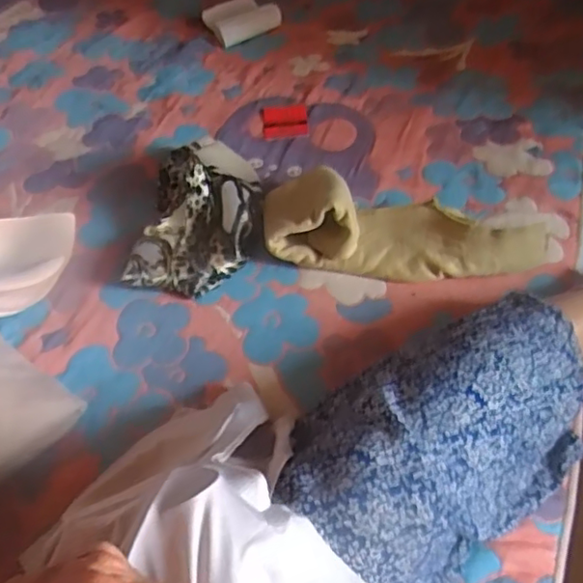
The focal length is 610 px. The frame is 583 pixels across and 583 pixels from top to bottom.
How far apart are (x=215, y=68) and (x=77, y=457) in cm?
64.3

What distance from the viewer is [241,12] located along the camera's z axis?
101.0 cm

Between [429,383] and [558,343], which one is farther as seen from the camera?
[558,343]

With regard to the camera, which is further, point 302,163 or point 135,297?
point 302,163

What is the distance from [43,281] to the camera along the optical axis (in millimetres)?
618

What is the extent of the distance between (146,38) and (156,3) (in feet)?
0.38

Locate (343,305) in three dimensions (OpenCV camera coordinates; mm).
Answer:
(52, 14, 608)

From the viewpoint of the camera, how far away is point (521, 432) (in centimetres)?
46.2

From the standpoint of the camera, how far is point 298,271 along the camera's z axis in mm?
640

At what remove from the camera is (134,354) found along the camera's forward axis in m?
0.59

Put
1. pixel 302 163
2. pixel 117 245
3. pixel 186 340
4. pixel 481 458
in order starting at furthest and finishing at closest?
pixel 302 163 → pixel 117 245 → pixel 186 340 → pixel 481 458

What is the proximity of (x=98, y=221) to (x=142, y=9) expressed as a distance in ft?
1.79

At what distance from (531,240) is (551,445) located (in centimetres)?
20.8

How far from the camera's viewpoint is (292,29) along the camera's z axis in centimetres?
99.9

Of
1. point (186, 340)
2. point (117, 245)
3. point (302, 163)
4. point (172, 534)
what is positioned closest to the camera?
point (172, 534)

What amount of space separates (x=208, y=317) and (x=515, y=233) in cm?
31.3

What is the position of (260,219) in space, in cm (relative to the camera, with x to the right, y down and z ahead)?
(-3.4, -7.9, 66.7)

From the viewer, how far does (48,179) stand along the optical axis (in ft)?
2.52

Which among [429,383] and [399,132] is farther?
[399,132]

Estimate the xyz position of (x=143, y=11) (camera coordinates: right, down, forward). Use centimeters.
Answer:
(-26.1, -49.4, 106.8)

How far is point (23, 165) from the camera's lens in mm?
794

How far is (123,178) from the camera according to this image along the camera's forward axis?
30.06 inches

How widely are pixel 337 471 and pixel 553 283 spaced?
1.201 ft
